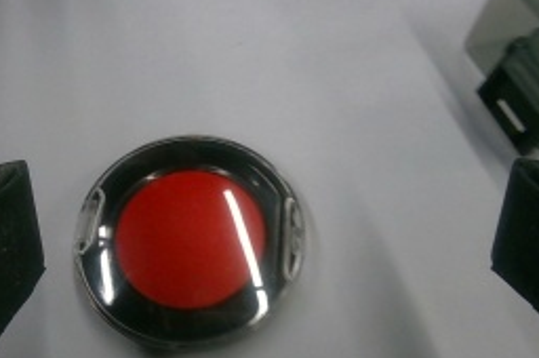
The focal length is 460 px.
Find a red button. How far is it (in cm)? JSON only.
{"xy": [190, 243], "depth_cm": 12.3}
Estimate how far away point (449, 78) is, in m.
0.161
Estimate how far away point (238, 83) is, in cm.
16.0
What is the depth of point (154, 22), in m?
0.176
